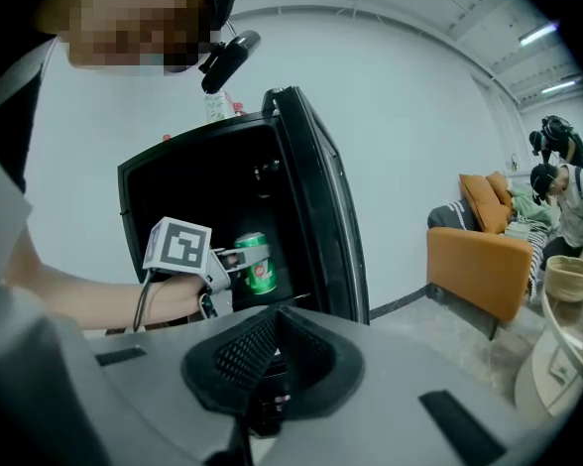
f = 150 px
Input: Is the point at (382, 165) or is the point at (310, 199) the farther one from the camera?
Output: the point at (382, 165)
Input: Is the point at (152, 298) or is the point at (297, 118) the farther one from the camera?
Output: the point at (297, 118)
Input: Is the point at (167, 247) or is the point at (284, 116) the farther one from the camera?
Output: the point at (284, 116)
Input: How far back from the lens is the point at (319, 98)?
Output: 73.3 centimetres
